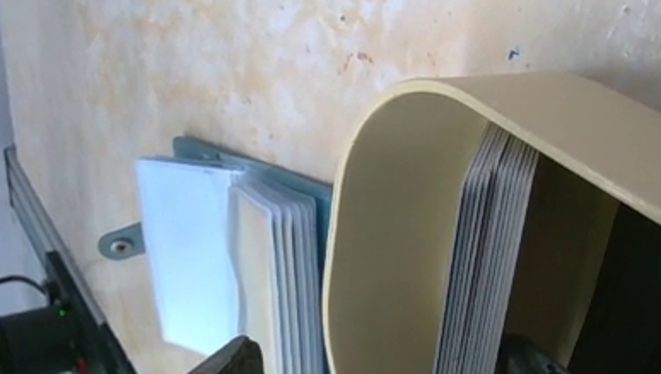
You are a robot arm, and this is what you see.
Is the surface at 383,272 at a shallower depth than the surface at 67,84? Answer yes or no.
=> yes
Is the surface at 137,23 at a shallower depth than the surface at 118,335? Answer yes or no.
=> yes
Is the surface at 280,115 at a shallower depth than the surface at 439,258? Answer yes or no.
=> no
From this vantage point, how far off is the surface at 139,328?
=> 20.7 inches
